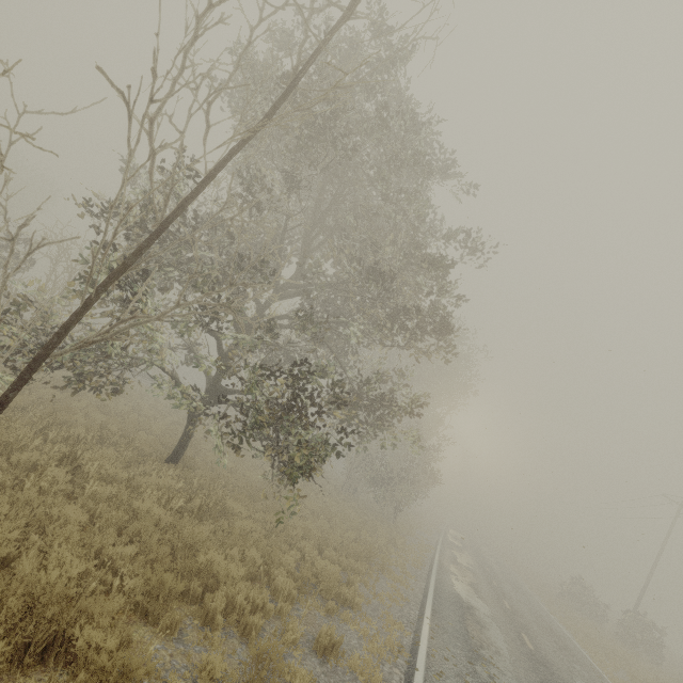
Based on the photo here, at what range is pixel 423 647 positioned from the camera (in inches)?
324

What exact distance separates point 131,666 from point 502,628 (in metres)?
14.3

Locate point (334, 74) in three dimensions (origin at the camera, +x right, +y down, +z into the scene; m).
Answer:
(-0.22, -8.60, 10.98)

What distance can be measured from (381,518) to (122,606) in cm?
2021

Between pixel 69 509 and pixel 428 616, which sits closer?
pixel 69 509

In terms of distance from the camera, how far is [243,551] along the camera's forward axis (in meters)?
8.37

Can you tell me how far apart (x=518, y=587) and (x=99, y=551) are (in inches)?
1161

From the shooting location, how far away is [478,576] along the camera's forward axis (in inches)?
816

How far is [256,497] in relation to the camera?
1297 centimetres

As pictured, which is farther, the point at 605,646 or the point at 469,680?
the point at 605,646

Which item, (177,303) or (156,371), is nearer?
(177,303)

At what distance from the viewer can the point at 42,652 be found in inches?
152

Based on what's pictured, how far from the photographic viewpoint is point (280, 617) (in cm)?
676

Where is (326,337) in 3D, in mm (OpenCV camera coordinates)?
(-653, -158, 14414)

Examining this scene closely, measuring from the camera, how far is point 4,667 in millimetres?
3604

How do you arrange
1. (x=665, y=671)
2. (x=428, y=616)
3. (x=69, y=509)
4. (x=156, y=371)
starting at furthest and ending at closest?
(x=156, y=371) → (x=665, y=671) → (x=428, y=616) → (x=69, y=509)

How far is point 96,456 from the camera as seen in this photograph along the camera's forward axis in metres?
8.67

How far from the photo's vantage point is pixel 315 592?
8297 mm

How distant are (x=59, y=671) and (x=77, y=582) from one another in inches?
55.2

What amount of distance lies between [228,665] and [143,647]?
1237 mm

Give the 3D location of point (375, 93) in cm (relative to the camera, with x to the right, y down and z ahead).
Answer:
(105, -771, 1062)

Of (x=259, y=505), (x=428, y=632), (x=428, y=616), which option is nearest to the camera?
(x=428, y=632)

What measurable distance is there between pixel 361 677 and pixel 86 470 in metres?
7.24
